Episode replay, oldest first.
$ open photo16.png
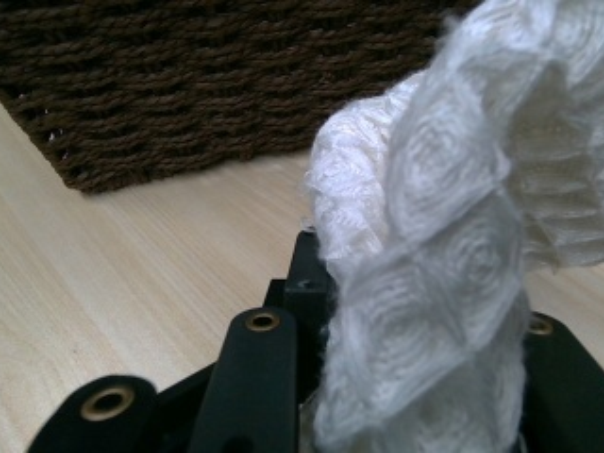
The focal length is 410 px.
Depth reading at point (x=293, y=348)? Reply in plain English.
The camera is 0.072 m from point (x=293, y=348).
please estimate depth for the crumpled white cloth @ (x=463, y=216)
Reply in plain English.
It's roughly 0.054 m from the lens.
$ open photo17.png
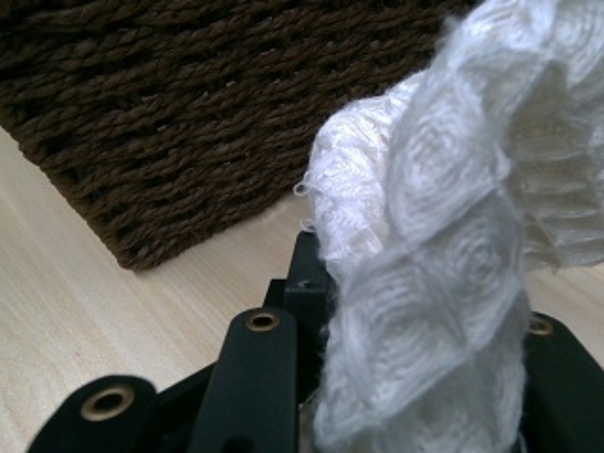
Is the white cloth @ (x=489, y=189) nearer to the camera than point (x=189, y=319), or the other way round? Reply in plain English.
The white cloth @ (x=489, y=189) is closer.
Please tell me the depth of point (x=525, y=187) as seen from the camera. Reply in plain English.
Its depth is about 0.067 m.
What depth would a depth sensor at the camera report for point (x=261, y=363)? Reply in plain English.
Looks like 0.068 m.
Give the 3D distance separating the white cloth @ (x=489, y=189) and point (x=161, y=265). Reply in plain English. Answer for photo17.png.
Roughly 0.169 m in a straight line.
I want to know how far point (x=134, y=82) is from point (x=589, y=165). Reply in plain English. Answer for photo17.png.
Looks like 0.130 m.
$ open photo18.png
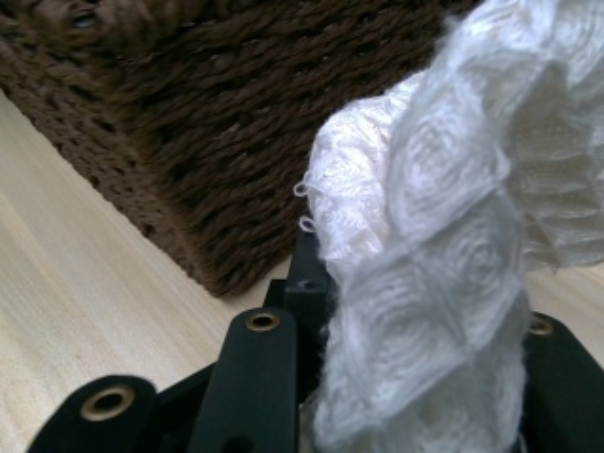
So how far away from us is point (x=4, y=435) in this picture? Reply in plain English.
Looks like 0.159 m.
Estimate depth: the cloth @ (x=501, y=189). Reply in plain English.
Estimated at 0.053 m.
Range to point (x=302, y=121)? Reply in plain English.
Somewhere near 0.155 m.
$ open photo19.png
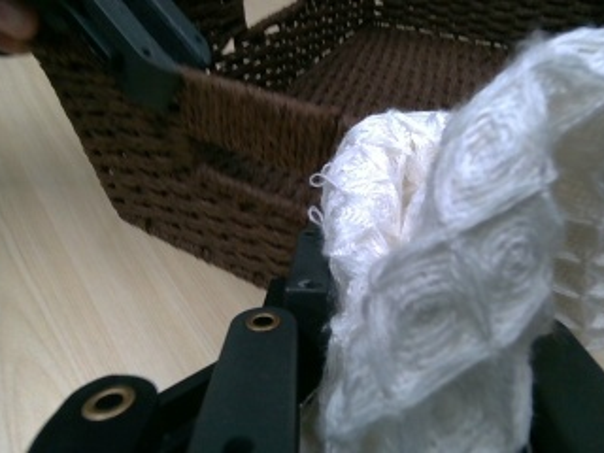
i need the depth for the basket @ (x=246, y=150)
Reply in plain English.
Maybe 0.161 m.
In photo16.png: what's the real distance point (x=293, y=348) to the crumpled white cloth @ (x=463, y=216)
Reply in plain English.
That's roughly 0.037 m.
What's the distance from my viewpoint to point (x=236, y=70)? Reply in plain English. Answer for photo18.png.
Maybe 0.125 m.
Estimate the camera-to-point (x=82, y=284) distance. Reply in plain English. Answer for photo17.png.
It's about 0.193 m away.
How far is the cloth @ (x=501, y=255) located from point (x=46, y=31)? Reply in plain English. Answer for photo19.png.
Looks like 0.204 m.
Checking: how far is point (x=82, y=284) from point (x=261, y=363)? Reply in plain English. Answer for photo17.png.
Best guess: 0.156 m.
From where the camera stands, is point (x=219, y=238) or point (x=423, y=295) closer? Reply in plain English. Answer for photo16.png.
Going with point (x=423, y=295).
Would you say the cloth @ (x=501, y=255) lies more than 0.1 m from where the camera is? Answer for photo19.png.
no
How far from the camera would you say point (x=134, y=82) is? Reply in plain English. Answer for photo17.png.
0.137 m from the camera.
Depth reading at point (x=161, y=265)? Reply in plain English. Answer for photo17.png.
0.195 m.
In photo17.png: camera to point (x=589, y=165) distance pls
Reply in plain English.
I'd estimate 0.062 m.
